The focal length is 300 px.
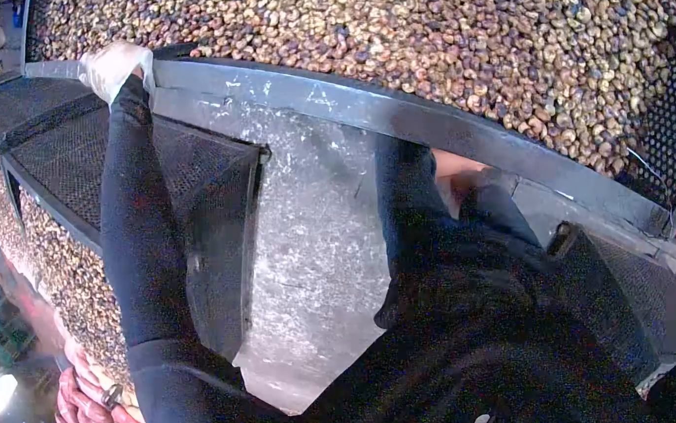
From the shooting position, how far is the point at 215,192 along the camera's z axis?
1052mm

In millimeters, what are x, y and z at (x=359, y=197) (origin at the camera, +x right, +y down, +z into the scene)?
(102, -65, 1431)

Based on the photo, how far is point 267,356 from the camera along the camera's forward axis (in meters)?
2.400

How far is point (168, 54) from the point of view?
578 mm

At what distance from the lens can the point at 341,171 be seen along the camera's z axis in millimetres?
1375

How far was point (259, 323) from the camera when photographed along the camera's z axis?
2.099 meters

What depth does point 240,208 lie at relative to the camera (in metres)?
1.259

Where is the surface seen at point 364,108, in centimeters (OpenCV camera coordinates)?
(2.7, -10.4, 29.4)

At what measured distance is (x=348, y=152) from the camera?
130.4 centimetres

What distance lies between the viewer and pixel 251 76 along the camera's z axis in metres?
0.306

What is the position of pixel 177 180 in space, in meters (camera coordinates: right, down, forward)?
(-0.548, -0.100, 0.921)

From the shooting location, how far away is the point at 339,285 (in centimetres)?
174.2
